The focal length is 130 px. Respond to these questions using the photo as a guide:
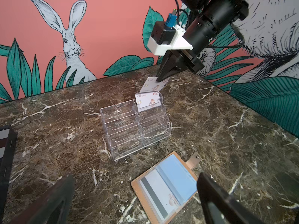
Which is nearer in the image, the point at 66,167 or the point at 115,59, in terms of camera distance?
the point at 66,167

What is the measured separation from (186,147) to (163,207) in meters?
0.181

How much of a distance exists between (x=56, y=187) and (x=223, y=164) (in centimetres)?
44.5

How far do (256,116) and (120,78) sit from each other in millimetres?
618

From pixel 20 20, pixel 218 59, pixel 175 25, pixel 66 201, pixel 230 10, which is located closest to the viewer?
pixel 66 201

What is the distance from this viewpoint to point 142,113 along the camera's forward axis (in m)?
0.396

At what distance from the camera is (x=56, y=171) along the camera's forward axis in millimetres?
298

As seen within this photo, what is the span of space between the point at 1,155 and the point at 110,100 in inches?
13.15

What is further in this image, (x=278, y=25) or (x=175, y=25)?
(x=278, y=25)

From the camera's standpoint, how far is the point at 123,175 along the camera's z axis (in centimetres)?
32.6

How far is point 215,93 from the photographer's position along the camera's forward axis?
0.664m

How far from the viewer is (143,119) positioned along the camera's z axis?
0.390 meters

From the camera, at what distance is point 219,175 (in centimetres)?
38.2

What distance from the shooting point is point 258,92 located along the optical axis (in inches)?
25.79

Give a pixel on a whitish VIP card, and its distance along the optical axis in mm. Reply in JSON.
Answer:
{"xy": [150, 85], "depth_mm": 352}

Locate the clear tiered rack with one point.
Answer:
(129, 131)

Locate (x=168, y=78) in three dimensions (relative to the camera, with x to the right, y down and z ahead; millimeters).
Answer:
(49, -90, 360)

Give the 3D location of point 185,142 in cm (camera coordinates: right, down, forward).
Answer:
(11.5, 9.3, 43.4)

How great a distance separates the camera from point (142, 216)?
0.923ft
